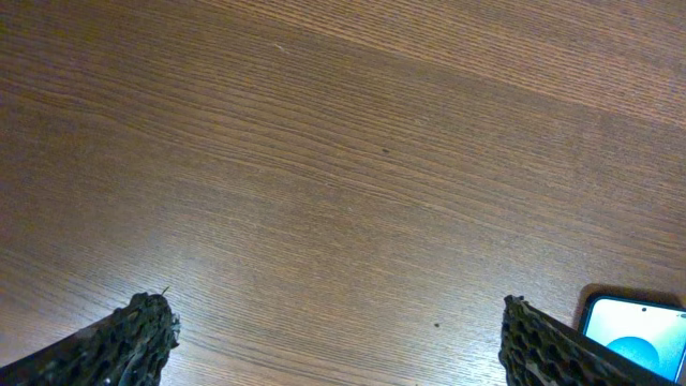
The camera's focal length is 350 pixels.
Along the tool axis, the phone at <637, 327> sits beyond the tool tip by 12.4 centimetres.
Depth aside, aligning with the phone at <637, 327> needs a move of 22.7 centimetres right and 13.8 centimetres down.
